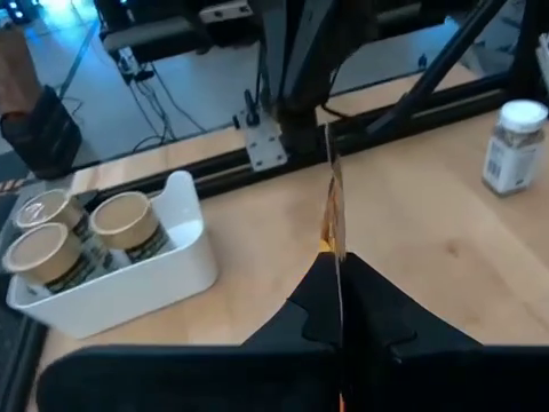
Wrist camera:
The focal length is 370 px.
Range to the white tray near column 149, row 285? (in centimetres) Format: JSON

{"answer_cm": 38.5}

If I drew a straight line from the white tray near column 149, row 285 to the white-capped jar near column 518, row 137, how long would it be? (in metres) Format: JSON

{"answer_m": 0.424}

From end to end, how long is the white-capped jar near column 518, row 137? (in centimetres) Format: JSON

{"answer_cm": 11.2}

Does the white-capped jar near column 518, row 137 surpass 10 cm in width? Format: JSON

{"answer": false}

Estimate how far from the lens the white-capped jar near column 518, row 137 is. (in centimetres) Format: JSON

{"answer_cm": 39.9}

